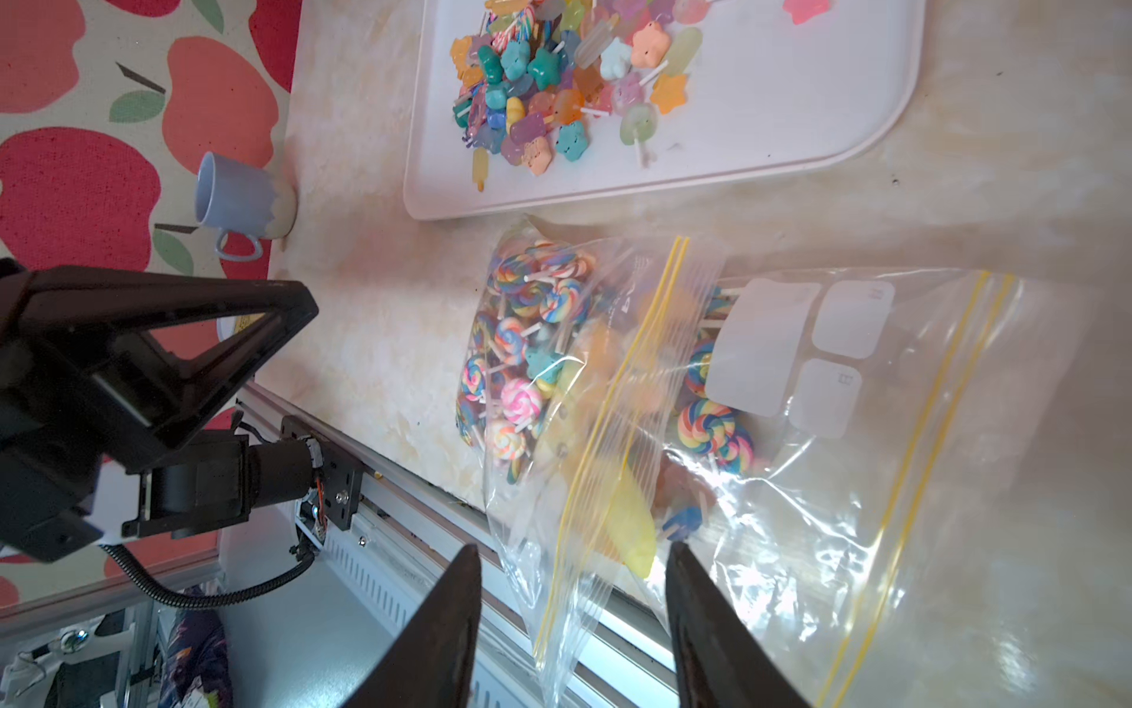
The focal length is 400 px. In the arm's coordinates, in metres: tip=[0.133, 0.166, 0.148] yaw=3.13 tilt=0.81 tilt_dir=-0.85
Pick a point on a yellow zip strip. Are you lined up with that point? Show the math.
Yellow zip strip: pixel (984, 335)
Spot straight below the gripper: (693, 491)
Gap right in the image ~ 0.089 m
Gap up in the image ~ 0.056 m
Image right, in the arm's axes = (cos(yaw), sin(yaw)) = (cos(3.13), sin(3.13)) = (-1.000, 0.012)
Image up, in the arm's axes = (-sin(yaw), cos(yaw)) = (-0.012, -1.000)
Move = gap right * image right + gap up * image up = 0.089 * (-1.000, 0.012) + 0.056 * (-0.012, -1.000) = (-0.090, -0.055) m
Target = tip + move = (0.133, 0.166) + (-0.090, -0.055) = (0.043, 0.111) m
Length of the move = sqrt((-0.090)**2 + (-0.055)**2) = 0.105 m
Lined up (within 0.02 m)? 0.105 >= 0.02, so no
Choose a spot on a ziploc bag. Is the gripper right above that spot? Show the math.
Ziploc bag: pixel (587, 318)
Spot straight below the gripper: (693, 491)
Gap right in the image ~ -0.050 m
Gap up in the image ~ 0.073 m
Image right, in the arm's axes = (cos(yaw), sin(yaw)) = (cos(3.13), sin(3.13)) = (-1.000, 0.012)
Image up, in the arm's axes = (-sin(yaw), cos(yaw)) = (-0.012, -1.000)
Move = gap right * image right + gap up * image up = -0.050 * (-1.000, 0.012) + 0.073 * (-0.012, -1.000) = (0.049, -0.074) m
Target = tip + move = (0.133, 0.166) + (0.049, -0.074) = (0.182, 0.092) m
Length of the move = sqrt(0.049**2 + (-0.074)**2) = 0.089 m
Lined up (within 0.02 m)? 0.089 >= 0.02, so no
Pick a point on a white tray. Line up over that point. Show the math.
White tray: pixel (799, 94)
Spot straight below the gripper: (693, 491)
Gap right in the image ~ 0.043 m
Gap up in the image ~ 0.177 m
Image right, in the arm's axes = (cos(yaw), sin(yaw)) = (cos(3.13), sin(3.13)) = (-1.000, 0.012)
Image up, in the arm's axes = (-sin(yaw), cos(yaw)) = (-0.012, -1.000)
Move = gap right * image right + gap up * image up = 0.043 * (-1.000, 0.012) + 0.177 * (-0.012, -1.000) = (-0.045, -0.176) m
Target = tip + move = (0.133, 0.166) + (-0.045, -0.176) = (0.088, -0.010) m
Length of the move = sqrt((-0.045)**2 + (-0.176)**2) = 0.182 m
Lined up before the move (within 0.02 m)? 0.182 >= 0.02, so no
